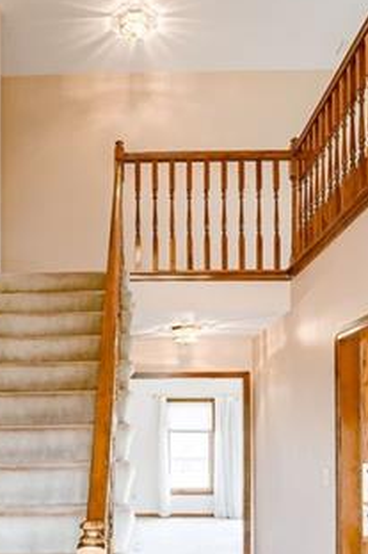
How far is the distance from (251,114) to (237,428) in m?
7.43

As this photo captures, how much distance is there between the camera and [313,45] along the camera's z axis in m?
7.16

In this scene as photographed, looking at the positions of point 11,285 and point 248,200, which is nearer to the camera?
point 11,285

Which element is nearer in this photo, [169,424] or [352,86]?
[352,86]

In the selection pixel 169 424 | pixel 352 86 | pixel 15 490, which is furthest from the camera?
pixel 169 424

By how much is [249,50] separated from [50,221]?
2359mm

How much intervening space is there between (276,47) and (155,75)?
3.69 feet

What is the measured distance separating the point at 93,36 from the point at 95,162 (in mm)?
1058

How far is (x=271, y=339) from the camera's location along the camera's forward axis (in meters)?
6.42

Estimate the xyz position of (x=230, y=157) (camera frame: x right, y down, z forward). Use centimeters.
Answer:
(33, -84, 572)

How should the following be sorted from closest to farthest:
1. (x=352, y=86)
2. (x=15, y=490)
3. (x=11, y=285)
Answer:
(x=15, y=490) < (x=352, y=86) < (x=11, y=285)

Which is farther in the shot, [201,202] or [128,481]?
[201,202]

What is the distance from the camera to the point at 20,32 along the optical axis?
21.7 ft

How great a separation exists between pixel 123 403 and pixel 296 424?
1948 mm

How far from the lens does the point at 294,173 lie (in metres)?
5.74

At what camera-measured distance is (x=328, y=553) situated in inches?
165

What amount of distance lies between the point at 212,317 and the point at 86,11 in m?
2.73

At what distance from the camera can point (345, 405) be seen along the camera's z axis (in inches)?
163

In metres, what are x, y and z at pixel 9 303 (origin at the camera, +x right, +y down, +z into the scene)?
(-1.18, 0.19, 4.85)

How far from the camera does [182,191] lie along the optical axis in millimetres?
6881

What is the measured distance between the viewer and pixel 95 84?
7.28 meters

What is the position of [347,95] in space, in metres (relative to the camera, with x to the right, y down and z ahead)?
(0.89, -0.96, 4.41)

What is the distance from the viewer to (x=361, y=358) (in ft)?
14.6
